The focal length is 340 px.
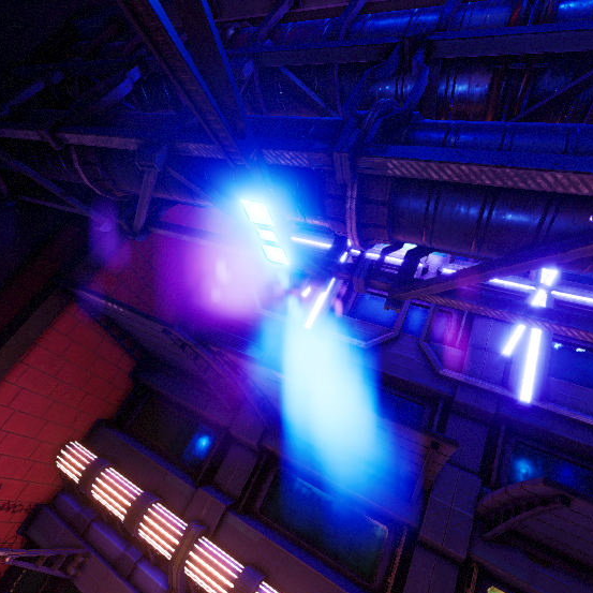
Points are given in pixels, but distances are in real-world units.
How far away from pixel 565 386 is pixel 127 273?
1180 centimetres

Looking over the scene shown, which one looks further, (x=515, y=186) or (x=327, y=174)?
(x=327, y=174)

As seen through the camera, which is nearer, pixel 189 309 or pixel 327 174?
pixel 327 174

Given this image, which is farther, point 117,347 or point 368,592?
point 117,347

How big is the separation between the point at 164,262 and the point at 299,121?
8.29 m

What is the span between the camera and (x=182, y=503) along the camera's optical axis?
342 inches

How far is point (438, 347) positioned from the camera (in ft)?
30.9

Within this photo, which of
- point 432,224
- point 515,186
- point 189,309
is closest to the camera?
point 515,186

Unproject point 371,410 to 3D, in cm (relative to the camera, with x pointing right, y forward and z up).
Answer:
(102, 476, -155)

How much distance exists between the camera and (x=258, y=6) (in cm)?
669

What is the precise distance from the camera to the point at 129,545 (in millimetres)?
8816

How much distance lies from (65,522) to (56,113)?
1021 cm

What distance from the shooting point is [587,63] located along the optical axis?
4111 mm

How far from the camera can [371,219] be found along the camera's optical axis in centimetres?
385

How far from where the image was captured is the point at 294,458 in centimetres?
869

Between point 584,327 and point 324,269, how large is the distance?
3021 millimetres

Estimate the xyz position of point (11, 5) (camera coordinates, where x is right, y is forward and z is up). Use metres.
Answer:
(-6.94, 8.06, 7.07)

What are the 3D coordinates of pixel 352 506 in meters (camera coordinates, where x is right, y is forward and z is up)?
(1.32, 8.33, -5.02)

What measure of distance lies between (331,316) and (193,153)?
736cm

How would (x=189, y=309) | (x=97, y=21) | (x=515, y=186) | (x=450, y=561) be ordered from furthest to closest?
(x=189, y=309) > (x=97, y=21) > (x=450, y=561) > (x=515, y=186)

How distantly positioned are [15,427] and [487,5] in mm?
12466

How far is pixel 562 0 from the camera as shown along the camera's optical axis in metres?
4.22

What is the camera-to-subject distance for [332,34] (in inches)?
201
